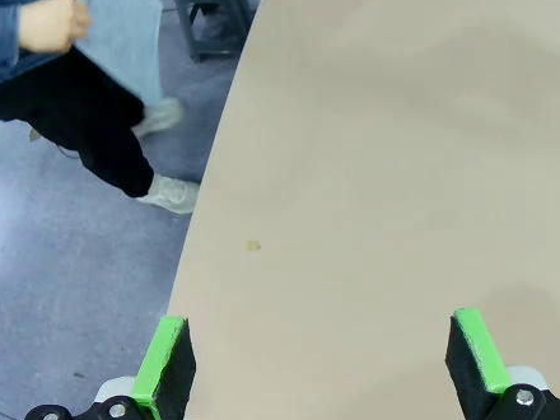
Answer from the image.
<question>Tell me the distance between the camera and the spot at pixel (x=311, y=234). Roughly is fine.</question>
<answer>636 mm</answer>
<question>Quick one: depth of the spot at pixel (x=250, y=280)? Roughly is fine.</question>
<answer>628 mm</answer>
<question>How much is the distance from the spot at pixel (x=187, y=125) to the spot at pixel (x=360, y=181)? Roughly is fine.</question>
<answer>1286 mm</answer>
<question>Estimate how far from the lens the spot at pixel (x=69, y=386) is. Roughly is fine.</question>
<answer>1518 mm</answer>
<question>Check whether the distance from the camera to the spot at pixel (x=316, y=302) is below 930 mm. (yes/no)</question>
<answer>yes</answer>
